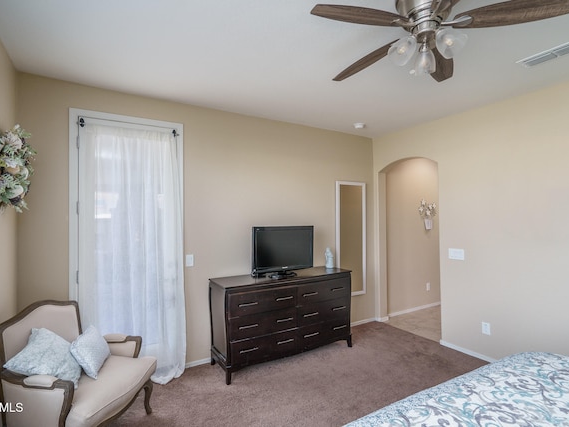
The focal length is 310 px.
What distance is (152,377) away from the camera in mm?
2826

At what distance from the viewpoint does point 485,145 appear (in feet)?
11.3

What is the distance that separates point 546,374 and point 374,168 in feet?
11.3

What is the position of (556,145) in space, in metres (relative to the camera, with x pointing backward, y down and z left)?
(-2.94, -0.63, -2.50)

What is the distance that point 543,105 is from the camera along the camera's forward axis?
3.01 meters

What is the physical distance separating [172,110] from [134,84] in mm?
476

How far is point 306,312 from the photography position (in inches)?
132

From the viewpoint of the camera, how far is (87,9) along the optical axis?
172 cm

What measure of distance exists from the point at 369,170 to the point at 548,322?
8.80 ft

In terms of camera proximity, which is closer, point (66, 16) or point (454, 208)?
point (66, 16)

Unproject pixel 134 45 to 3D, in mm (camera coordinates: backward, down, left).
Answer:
(-2086, -1174, 1052)

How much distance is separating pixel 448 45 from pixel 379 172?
10.5ft

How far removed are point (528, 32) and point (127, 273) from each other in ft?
11.8

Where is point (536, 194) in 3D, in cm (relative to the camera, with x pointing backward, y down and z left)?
(-305, -18, -242)

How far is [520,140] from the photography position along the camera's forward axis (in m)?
3.18

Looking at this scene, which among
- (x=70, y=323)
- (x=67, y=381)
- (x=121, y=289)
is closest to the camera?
(x=67, y=381)

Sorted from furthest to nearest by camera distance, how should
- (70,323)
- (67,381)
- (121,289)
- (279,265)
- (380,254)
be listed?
(380,254) > (279,265) > (121,289) > (70,323) > (67,381)

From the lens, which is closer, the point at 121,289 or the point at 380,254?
the point at 121,289

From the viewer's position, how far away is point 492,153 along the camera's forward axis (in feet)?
11.1

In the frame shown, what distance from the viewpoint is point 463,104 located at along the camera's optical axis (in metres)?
3.38

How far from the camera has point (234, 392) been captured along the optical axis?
268 centimetres

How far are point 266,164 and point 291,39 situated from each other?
1.76 m

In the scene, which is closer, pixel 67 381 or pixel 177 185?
pixel 67 381
